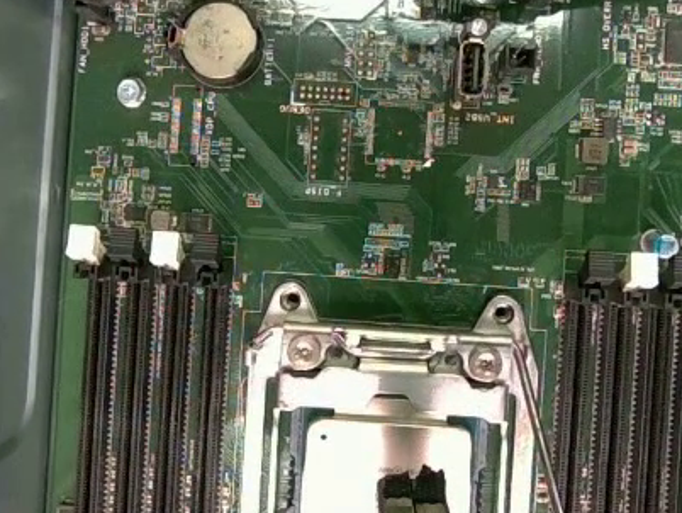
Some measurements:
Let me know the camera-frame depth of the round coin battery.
171 millimeters
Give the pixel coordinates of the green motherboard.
(x=379, y=163)
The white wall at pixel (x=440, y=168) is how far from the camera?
The camera can't see the white wall from here.
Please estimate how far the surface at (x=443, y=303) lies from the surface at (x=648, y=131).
71 millimeters
